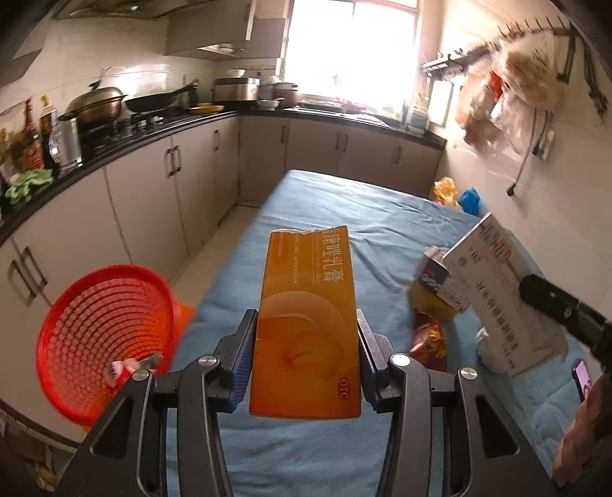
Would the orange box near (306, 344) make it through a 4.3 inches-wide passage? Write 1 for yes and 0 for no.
1
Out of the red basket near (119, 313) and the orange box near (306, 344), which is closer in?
The orange box
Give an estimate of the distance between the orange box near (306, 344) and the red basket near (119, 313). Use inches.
Approximately 12 inches
